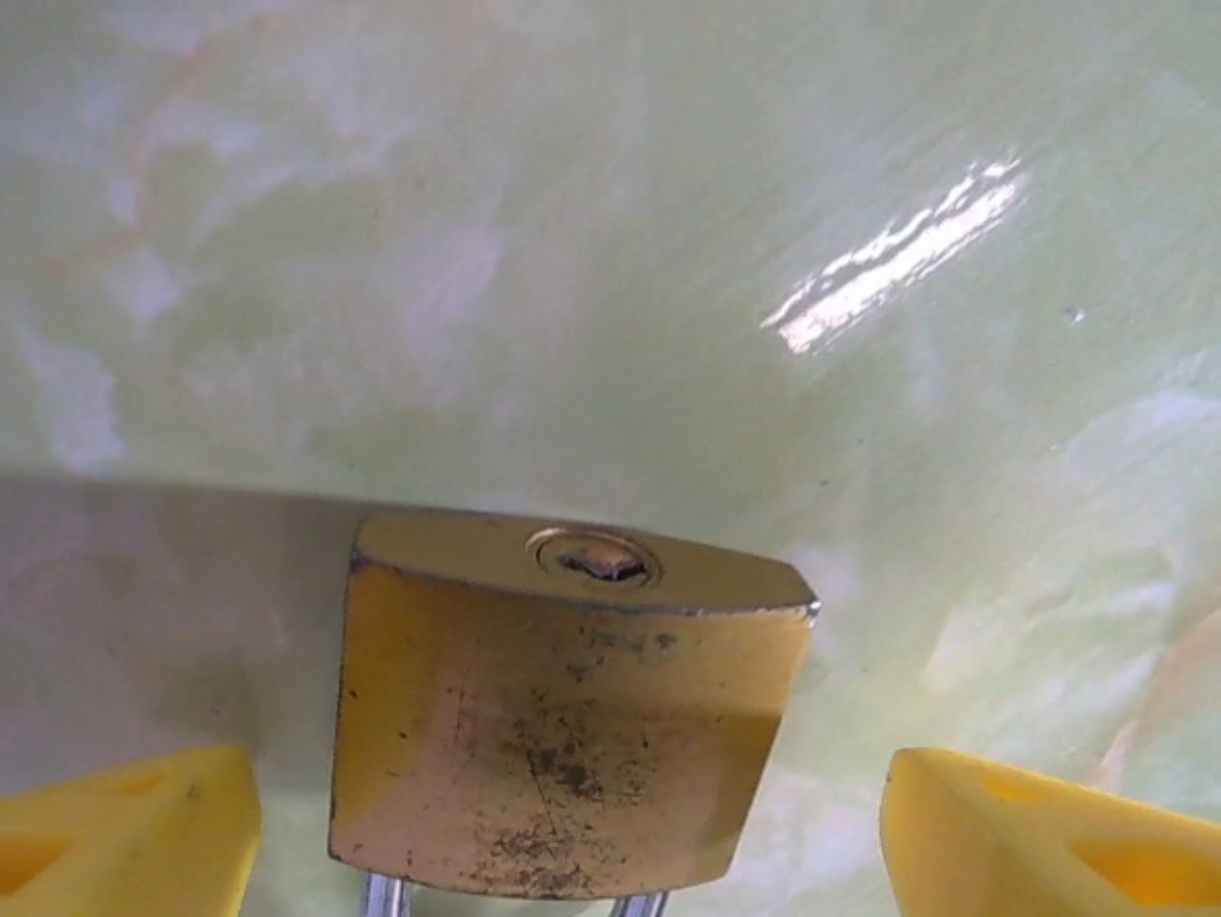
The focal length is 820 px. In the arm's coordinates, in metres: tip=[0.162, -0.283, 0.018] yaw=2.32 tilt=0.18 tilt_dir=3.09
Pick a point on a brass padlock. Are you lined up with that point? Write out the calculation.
Brass padlock: pixel (570, 742)
Where the gripper would land: (568, 735)
Gap right in the image: about -0.002 m
Gap up in the image: about 0.008 m
Image right, in the arm's axes = (cos(yaw), sin(yaw)) = (cos(2.32), sin(2.32)) = (-0.681, 0.732)
Image up, in the arm's axes = (-sin(yaw), cos(yaw)) = (-0.732, -0.681)
Move = gap right * image right + gap up * image up = -0.002 * (-0.681, 0.732) + 0.008 * (-0.732, -0.681) = (-0.004, -0.007) m
Goal = tip + move = (0.162, -0.283) + (-0.004, -0.007) = (0.158, -0.290) m
Distance to move = sqrt((-0.004)^2 + (-0.007)^2) = 0.008 m
Lined up (within 0.02 m)? 0.008 < 0.02, so yes
